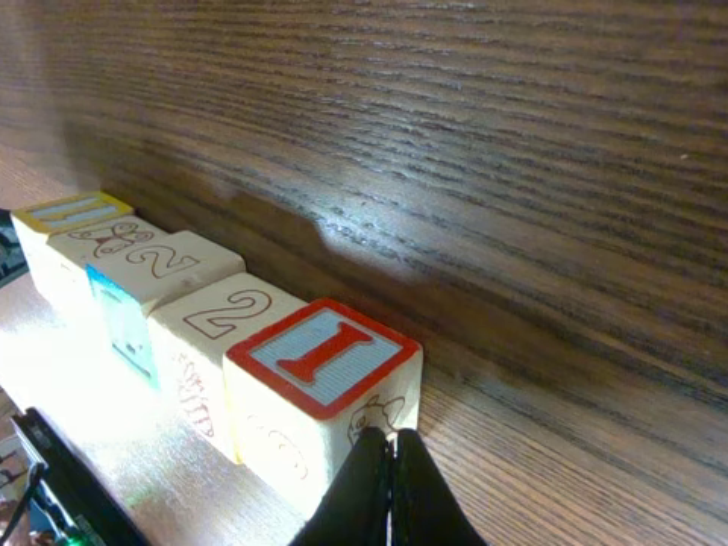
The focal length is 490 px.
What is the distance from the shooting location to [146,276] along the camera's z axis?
0.129 meters

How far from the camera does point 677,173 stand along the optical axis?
0.201 feet

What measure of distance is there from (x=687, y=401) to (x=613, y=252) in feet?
0.082

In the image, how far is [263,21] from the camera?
0.337 ft

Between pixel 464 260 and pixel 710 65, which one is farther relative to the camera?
pixel 464 260

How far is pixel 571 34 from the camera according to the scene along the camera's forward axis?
0.064 meters

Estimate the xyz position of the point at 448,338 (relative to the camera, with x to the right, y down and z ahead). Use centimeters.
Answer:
(1.7, 1.3, 9.9)

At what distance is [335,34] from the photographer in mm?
91

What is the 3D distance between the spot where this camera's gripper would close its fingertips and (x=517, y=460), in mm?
27

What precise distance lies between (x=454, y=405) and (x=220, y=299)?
0.062m

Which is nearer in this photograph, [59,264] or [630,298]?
[630,298]

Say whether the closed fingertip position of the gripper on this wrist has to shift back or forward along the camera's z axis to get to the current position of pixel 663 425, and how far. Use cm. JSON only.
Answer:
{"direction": "back", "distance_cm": 2.1}

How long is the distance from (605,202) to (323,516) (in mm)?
57

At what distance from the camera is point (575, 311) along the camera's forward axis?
0.078 meters

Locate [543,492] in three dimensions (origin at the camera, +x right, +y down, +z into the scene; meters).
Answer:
(0.036, 0.043, 0.096)

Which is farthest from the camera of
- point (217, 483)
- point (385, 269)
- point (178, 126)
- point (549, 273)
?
point (217, 483)

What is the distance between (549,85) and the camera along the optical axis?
0.226 feet

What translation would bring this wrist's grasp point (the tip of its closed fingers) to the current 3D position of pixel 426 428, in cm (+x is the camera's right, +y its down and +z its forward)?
(1.0, 0.1, 1.8)

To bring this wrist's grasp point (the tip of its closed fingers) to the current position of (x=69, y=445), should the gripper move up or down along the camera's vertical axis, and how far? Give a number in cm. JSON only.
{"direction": "down", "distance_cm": 12.4}

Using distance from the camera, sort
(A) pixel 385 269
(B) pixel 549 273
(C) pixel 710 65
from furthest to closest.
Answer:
(A) pixel 385 269 → (B) pixel 549 273 → (C) pixel 710 65

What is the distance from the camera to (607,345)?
2.99 inches

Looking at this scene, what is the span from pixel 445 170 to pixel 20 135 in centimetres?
23.8

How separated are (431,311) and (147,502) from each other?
0.313 meters

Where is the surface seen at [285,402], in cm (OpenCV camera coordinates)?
(-1.4, 2.3, 9.0)

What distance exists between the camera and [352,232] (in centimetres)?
10.7

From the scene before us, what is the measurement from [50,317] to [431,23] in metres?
0.334
